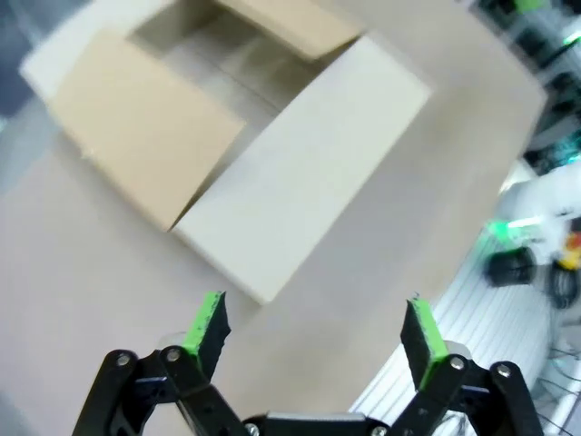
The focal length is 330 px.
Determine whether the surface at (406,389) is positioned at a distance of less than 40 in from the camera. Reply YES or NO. YES.
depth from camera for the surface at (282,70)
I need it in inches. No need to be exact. 19 in.
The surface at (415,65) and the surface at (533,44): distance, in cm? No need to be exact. 136 cm.
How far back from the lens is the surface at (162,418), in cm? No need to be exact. 36 cm.
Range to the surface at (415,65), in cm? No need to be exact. 53 cm.
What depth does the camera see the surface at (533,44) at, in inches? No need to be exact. 47 in.
